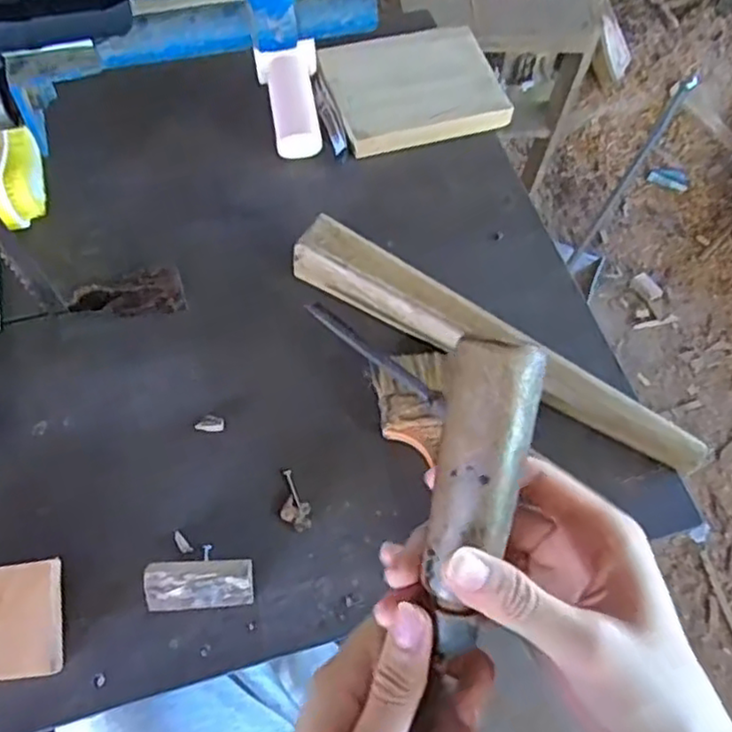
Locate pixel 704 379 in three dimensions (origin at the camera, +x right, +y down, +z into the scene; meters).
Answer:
(0.736, 0.030, 1.482)

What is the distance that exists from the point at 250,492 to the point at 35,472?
16.1 centimetres

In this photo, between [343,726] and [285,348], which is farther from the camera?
[285,348]

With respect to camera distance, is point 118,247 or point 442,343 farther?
point 118,247

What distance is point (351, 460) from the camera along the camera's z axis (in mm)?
527

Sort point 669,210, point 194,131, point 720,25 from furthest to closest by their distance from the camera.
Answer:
point 720,25, point 669,210, point 194,131

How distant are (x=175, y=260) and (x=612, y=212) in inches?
54.58

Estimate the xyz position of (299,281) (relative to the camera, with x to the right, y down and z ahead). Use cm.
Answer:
(-6.0, -7.5, 60.8)

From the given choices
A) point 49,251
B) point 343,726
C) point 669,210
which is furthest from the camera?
point 669,210

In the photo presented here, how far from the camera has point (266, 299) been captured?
59.8 centimetres

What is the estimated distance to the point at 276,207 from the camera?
65.4 centimetres

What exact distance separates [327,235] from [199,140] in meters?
0.220

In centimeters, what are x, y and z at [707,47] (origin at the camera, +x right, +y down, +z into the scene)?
(94.5, -88.1, 188.6)

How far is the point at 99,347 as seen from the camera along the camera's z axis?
1.885 feet

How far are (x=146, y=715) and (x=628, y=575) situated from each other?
36.4 cm

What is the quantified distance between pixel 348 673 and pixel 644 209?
67.33 inches

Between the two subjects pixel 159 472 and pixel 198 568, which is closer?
pixel 198 568

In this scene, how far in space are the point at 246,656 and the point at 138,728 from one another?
0.281 feet

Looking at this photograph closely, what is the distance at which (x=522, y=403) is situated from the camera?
0.244 metres

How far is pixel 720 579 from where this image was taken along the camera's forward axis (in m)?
1.257

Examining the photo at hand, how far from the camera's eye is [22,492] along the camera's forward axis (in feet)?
1.648

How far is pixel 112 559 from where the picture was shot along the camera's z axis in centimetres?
48.6

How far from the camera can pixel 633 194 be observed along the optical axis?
5.746 ft
